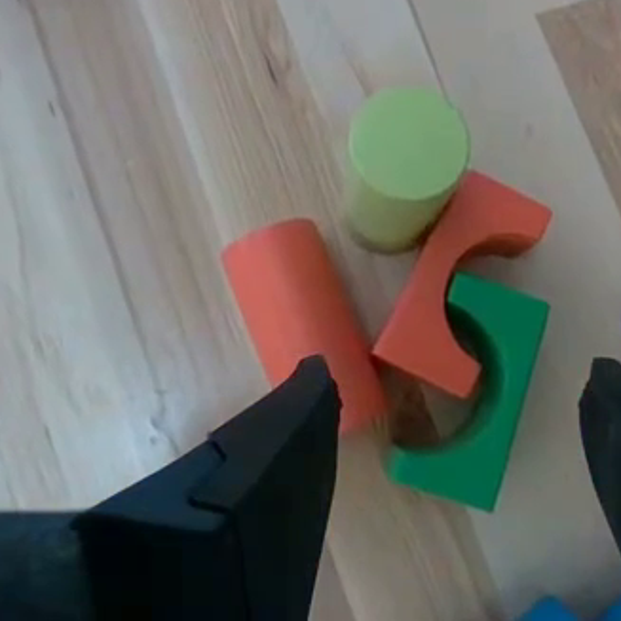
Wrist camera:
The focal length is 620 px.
Would the centre of the photo get closer to the light green cylinder at 405,154 if the light green cylinder at 405,154 were nudged slightly leftward?
Yes

Would a gripper starting at the right edge of the image have less or more risk of hitting the light green cylinder at 405,154 than one at the left edge?
More

To protect a centred gripper from the green arch at 489,394, on which side should a bumper pad go, right or left?
Right

With y pointing up, when moving the mouse from the light green cylinder at 405,154 to the green arch at 489,394, is the vertical offset positive or negative?
Negative

